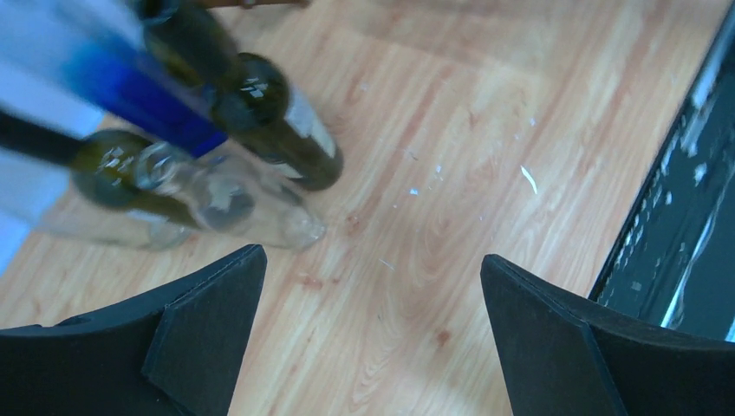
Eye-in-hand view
Q: How far ahead of the fingertips, in the direction they point, is the wine bottle near (266, 116)? Reply in plain English.
A: The wine bottle near (266, 116) is 17.2 centimetres ahead.
Q: What lateral offset do the fingertips have to make up to be aligned with the wine bottle near (266, 116)? Reply in plain English.
A: Maybe 9.0 centimetres to the left.
